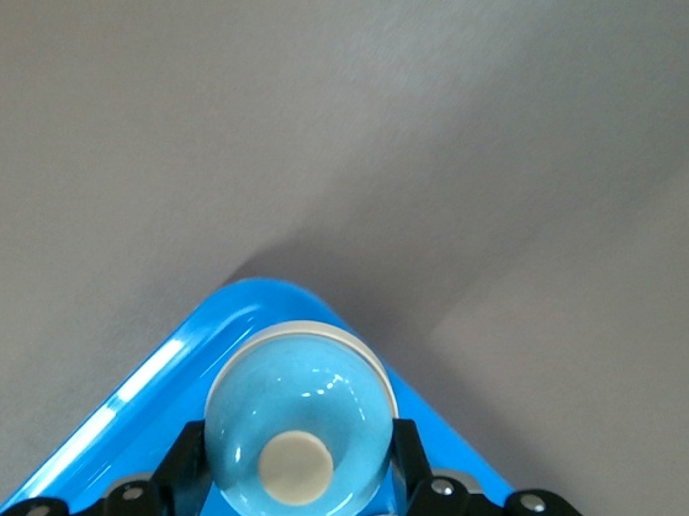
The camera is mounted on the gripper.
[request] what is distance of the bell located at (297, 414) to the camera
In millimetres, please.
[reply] Approximately 123mm
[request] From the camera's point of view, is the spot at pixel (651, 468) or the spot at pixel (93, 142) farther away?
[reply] The spot at pixel (651, 468)
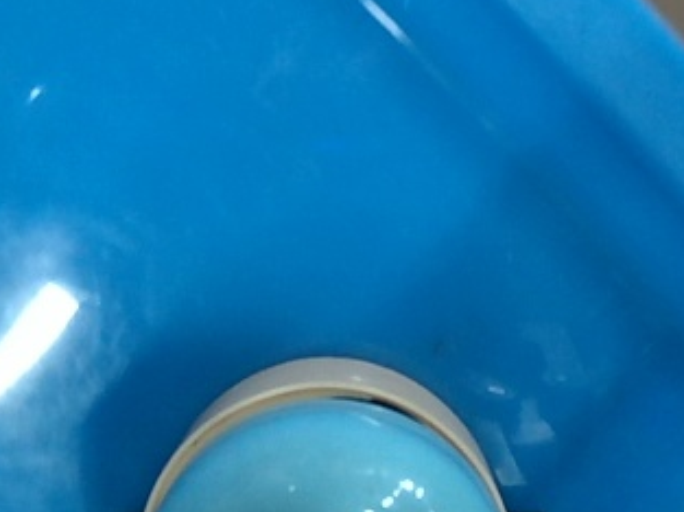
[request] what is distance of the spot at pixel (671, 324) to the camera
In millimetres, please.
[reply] Approximately 147mm
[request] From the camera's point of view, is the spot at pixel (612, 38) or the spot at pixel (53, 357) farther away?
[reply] The spot at pixel (53, 357)
